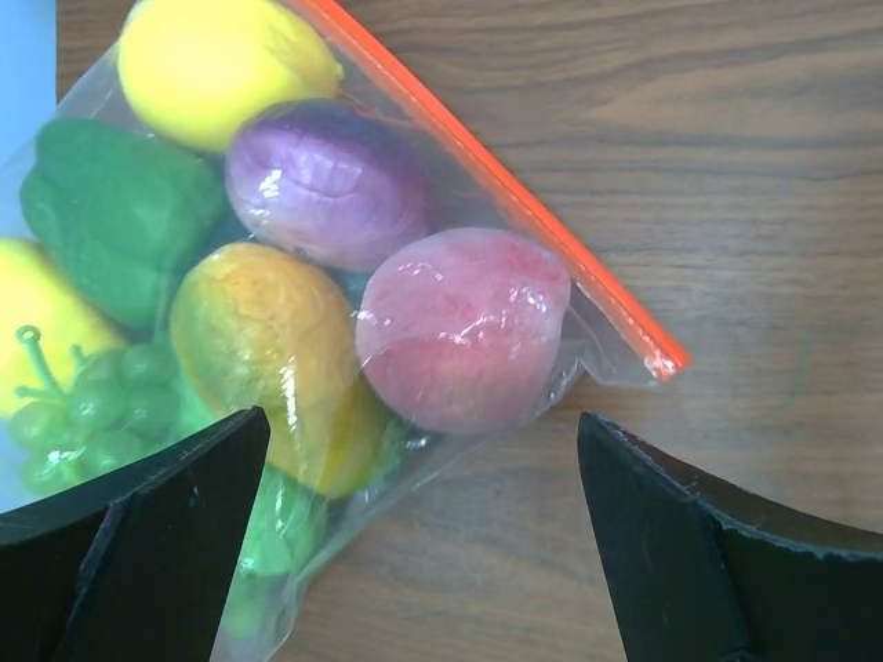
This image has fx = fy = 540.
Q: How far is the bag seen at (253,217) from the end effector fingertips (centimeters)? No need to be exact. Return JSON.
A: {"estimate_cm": 10}
